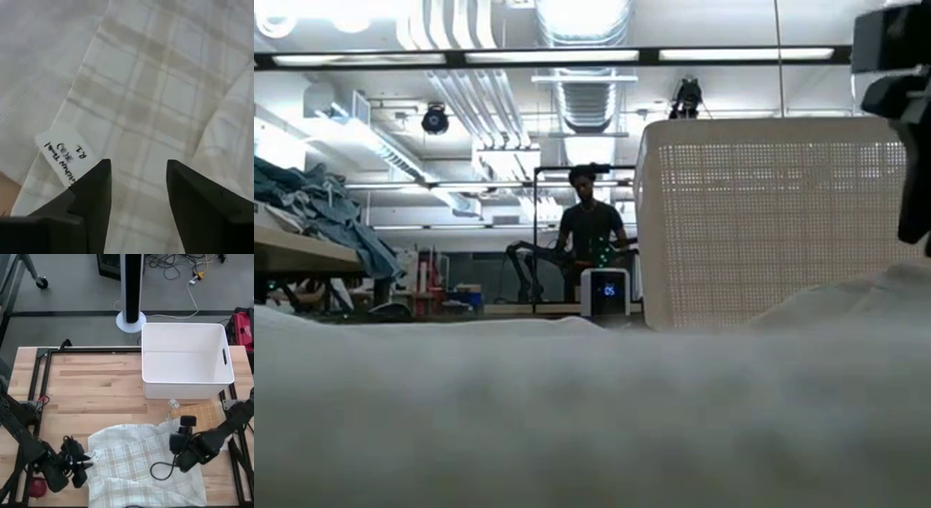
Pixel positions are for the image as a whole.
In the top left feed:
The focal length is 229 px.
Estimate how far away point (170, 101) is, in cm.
23.0
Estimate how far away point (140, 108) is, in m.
0.214
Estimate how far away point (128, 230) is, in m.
0.172
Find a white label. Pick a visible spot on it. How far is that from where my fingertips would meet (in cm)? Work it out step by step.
Where the fingertips would meet: pixel (140, 169), depth ≈ 11.0 cm
White label: pixel (65, 154), depth ≈ 17.5 cm
Ahead = object depth - fingertip depth = 17.5 - 11.0 = 6.5 cm
Right of the fingertips ≈ -5.1 cm
Down from the fingertips ≈ 0.1 cm
Distance = √(ahead² + right² + down²) = √(6.5² + (-5.1)² + 0.1²) = 8.3 cm
